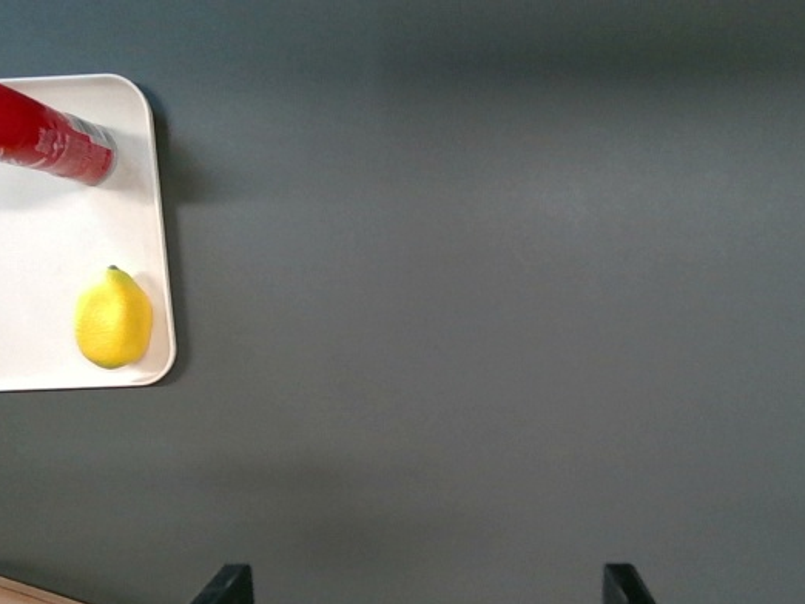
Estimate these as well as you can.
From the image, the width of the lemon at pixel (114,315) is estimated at 7.0 cm.
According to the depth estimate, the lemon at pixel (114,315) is 48.7 cm from the camera.
